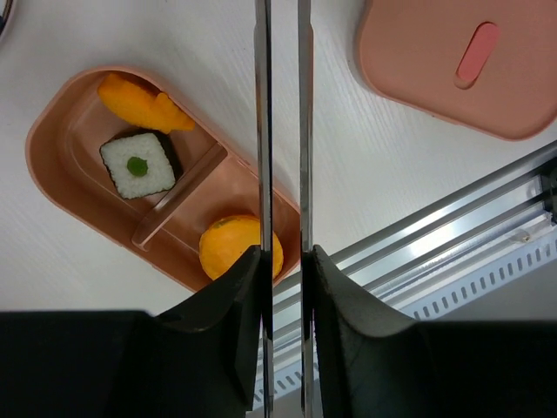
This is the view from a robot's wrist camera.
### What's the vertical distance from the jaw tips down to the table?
0.131 m

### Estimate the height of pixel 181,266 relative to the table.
0.027 m

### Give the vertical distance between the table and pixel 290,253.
0.033 m

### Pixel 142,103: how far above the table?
0.036 m

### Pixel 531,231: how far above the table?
0.000 m

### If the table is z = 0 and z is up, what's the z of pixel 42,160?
0.033 m

